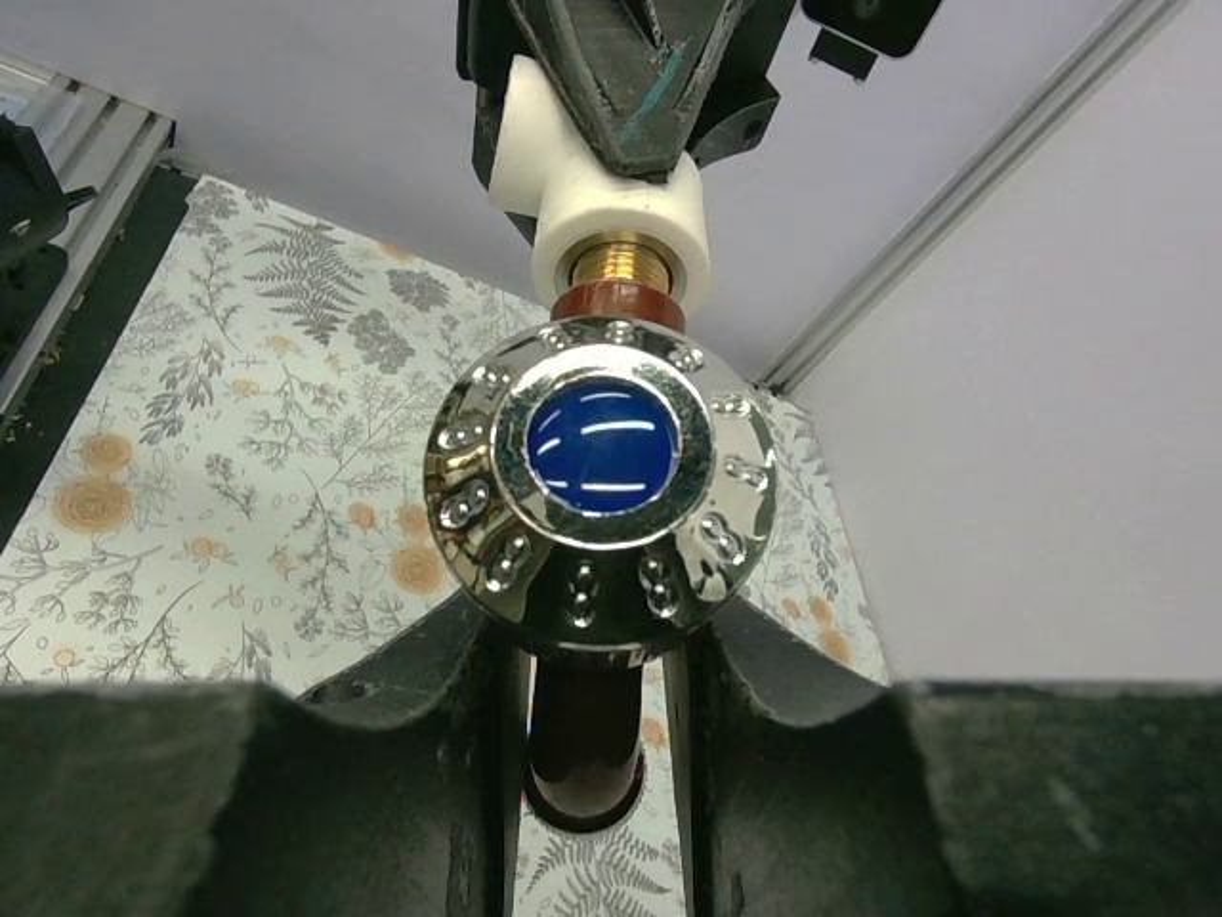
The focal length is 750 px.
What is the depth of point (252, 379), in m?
0.559
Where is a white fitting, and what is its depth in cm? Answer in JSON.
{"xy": [548, 176], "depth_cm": 16.0}
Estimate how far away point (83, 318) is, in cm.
52.2
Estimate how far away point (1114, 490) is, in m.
0.589
